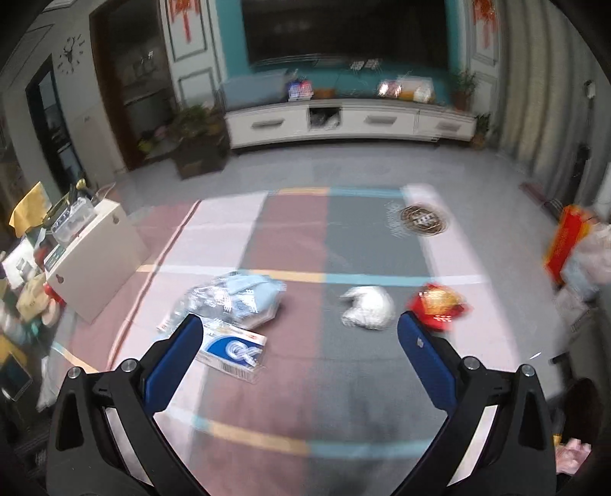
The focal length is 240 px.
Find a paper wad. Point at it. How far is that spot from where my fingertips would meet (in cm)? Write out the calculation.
Where the fingertips would meet: at (305, 313), depth ≈ 12.9 cm
Paper wad: at (369, 307), depth ≈ 23.8 cm
Ahead = object depth − fingertip depth = 23.8 − 12.9 = 10.9 cm
Right of the fingertips ≈ 6.9 cm
Down from the fingertips ≈ 2.7 cm
Distance = √(ahead² + right² + down²) = √(10.9² + 6.9² + 2.7²) = 13.2 cm
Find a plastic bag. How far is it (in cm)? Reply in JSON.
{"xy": [233, 296], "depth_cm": 23.8}
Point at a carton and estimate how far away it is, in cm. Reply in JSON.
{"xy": [229, 349], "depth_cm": 22.0}
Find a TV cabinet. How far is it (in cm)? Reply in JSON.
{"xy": [344, 118], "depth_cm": 151.8}
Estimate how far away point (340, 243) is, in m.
0.346
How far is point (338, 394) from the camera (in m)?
0.198
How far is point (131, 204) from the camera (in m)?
1.477
